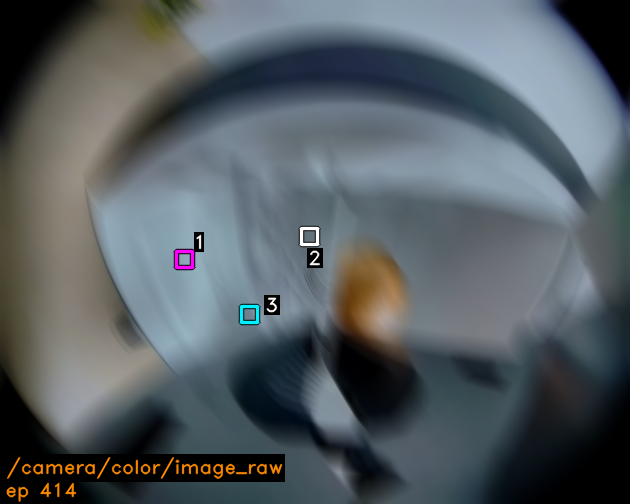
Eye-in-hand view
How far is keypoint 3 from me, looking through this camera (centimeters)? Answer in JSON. {"answer_cm": 33.0}
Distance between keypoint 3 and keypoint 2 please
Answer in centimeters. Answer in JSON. {"answer_cm": 25.3}
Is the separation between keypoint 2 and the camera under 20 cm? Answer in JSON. {"answer": false}
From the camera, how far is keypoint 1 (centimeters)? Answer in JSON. {"answer_cm": 19.7}
